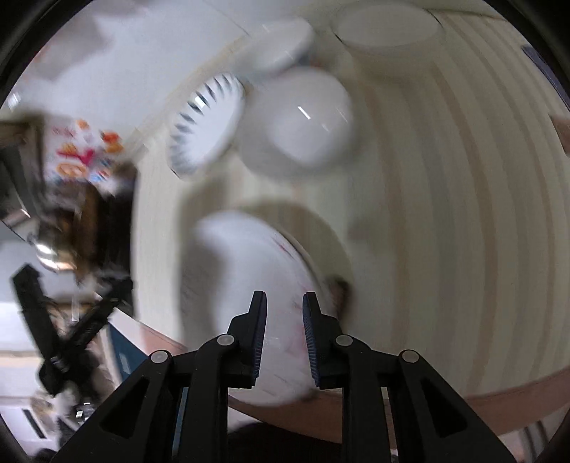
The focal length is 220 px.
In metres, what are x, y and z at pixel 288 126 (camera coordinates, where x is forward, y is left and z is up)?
(0.223, -0.005, 0.131)

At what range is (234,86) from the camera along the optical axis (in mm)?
288

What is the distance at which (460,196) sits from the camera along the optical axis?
135 mm

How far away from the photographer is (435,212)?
148mm

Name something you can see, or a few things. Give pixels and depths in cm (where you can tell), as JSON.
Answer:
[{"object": "flat white plate", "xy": [388, 28]}, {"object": "plain white bowl", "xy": [303, 124], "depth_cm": 21.8}, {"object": "blue-striped plate", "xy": [206, 128], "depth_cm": 31.4}]

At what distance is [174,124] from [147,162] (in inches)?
5.40

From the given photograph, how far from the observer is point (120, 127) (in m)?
0.374

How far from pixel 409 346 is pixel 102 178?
97.1 centimetres

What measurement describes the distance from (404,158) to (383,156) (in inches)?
0.81

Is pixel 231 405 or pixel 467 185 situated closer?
pixel 467 185

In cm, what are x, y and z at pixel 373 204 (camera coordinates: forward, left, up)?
(17.8, -7.8, 3.3)

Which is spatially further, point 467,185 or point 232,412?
point 232,412

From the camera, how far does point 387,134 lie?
171 millimetres

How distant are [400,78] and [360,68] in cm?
5.0

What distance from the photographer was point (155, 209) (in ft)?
1.281

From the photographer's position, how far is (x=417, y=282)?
0.154 metres

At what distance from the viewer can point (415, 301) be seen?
0.154 meters

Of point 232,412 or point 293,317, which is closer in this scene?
point 293,317
